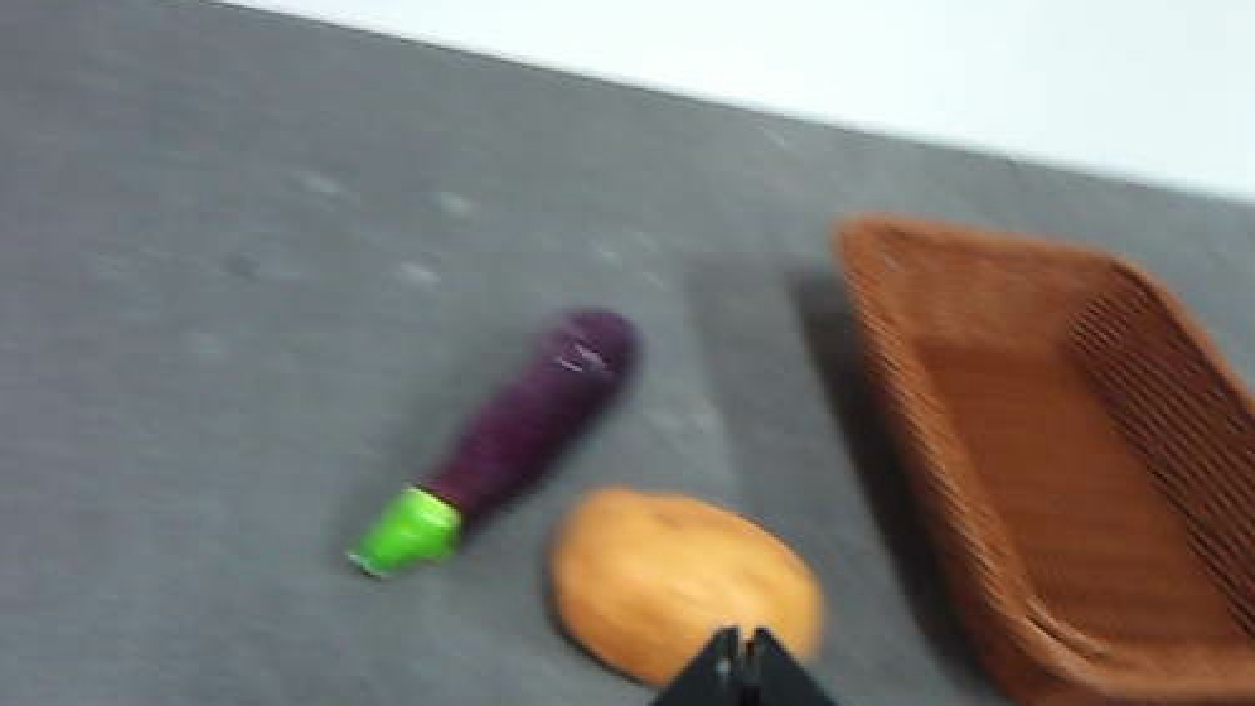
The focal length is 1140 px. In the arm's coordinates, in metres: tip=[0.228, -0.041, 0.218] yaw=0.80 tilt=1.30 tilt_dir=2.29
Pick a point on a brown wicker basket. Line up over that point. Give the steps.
Brown wicker basket: pixel (1145, 553)
Where the gripper would land: below the picture
Error right in the picture ≈ 0.250 m
Error up in the picture ≈ 0.298 m
Picture right, in the arm's axes = (cos(yaw), sin(yaw)) = (cos(0.80), sin(0.80)) = (0.697, 0.717)
Picture up, in the arm's axes = (-sin(yaw), cos(yaw)) = (-0.717, 0.697)
Move = error right × picture right + error up × picture up = 0.250 × (0.697, 0.717) + 0.298 × (-0.717, 0.697) = (-0.039, 0.387) m
Target = tip + move = (0.228, -0.041) + (-0.039, 0.387) = (0.189, 0.346) m
Distance to move = √((-0.039)² + 0.387²) = 0.389 m
Lined up before the move (within 0.02 m)? 0.389 ≥ 0.02, so no
